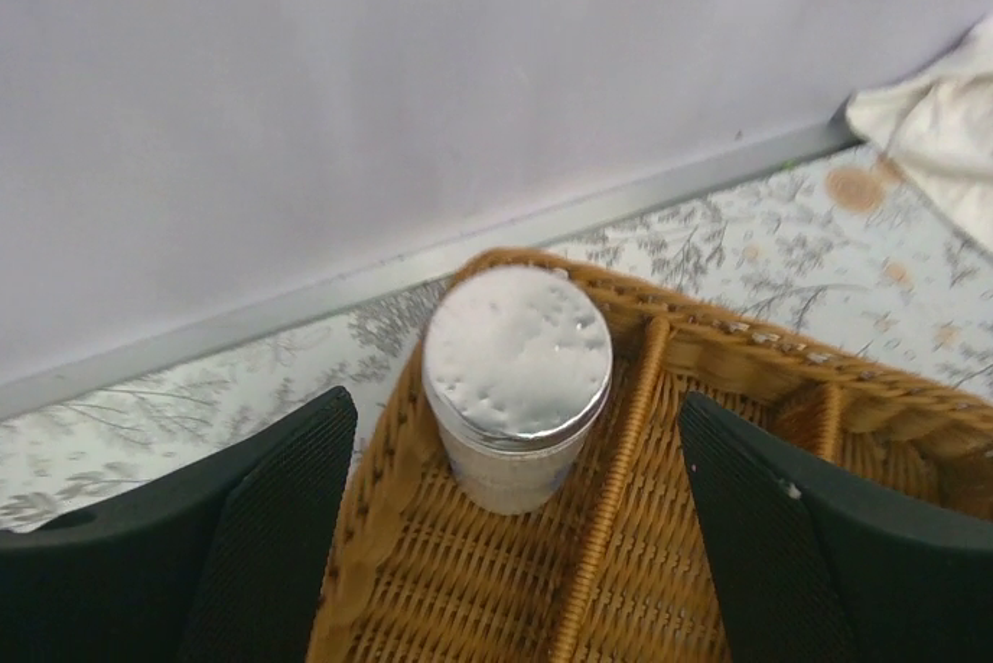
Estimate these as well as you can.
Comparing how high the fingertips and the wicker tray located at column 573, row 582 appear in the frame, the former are higher.
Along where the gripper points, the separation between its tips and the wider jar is 2.9 cm.
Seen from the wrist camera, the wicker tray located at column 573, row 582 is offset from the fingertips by 2.1 cm to the right.
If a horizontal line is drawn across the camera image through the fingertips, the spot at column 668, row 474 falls below it.
